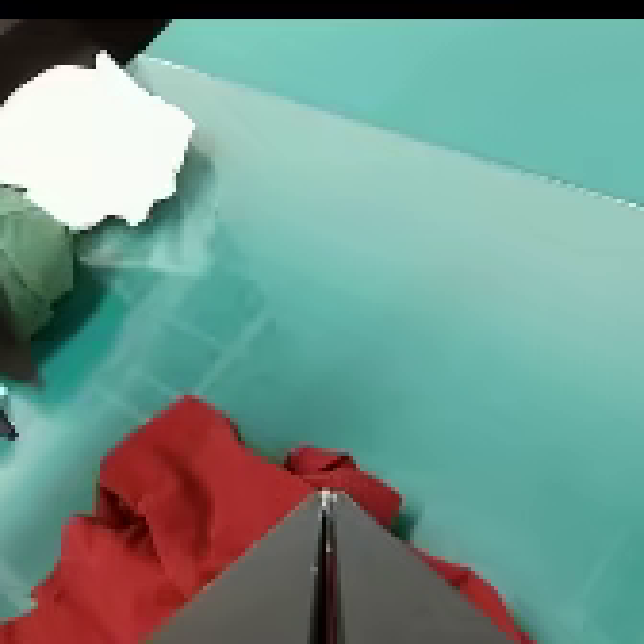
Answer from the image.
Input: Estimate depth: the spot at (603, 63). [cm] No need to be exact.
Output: 81
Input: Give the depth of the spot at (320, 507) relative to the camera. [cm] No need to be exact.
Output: 16
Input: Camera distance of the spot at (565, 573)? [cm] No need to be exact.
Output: 55
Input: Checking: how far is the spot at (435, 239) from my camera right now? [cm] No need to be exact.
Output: 74
